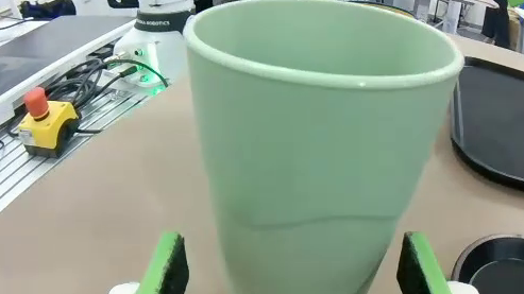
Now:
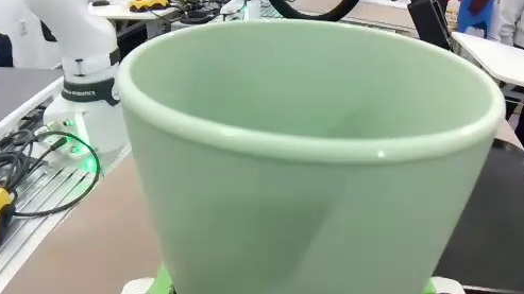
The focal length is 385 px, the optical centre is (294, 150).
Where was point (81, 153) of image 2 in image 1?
[151, 82]
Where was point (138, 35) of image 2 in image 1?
[204, 1]
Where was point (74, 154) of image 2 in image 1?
[144, 83]
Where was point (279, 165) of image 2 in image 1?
moved
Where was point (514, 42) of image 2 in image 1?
out of view
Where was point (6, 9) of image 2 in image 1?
out of view
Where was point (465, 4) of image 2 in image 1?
out of view
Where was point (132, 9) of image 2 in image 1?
out of view
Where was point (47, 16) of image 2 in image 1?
out of view
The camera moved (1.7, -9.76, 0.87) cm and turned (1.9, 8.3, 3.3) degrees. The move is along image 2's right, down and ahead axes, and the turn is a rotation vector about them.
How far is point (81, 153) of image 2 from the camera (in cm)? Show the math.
In image 1: (151, 82)
Lens distortion: too large to triangulate
Depth ≈ 64.7 cm
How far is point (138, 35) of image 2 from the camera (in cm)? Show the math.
In image 1: (204, 1)
Lens distortion: too large to triangulate
Depth ≈ 198.8 cm
